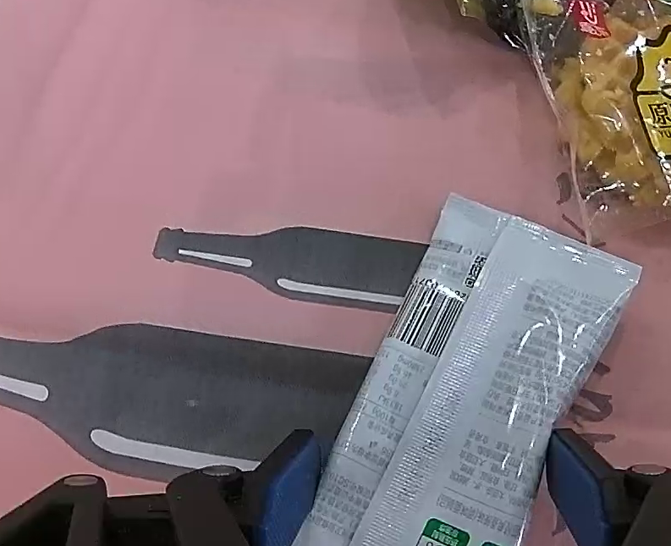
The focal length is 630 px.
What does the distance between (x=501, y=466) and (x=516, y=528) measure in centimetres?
1.5

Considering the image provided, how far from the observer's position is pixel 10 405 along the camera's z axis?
0.165 metres

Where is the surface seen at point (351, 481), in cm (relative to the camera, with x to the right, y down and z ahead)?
(0.3, 4.7, 13.8)

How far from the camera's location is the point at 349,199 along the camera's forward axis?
7.78 inches

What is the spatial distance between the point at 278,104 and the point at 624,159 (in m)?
0.117

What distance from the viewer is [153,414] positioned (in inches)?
6.59

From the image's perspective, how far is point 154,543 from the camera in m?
0.091

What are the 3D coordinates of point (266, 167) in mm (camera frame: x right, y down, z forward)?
(-22, -34, 200)

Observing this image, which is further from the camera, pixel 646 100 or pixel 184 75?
pixel 184 75

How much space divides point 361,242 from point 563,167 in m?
0.078

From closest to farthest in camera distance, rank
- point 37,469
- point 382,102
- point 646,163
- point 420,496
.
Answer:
point 420,496 → point 37,469 → point 646,163 → point 382,102

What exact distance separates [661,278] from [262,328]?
13.2 cm

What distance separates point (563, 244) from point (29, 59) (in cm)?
20.4

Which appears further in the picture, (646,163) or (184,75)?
(184,75)

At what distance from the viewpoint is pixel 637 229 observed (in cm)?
20.0

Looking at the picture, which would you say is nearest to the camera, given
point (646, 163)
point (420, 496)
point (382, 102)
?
point (420, 496)

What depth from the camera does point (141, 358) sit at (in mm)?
174

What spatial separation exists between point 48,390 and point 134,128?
9.0 cm

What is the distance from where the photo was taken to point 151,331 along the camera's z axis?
17.7cm

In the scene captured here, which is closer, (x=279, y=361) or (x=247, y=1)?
(x=279, y=361)

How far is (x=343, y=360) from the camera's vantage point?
0.580 feet

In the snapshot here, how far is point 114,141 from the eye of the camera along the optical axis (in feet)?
0.663

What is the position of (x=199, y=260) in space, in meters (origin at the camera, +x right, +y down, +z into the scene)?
(-0.041, -0.004, 0.187)
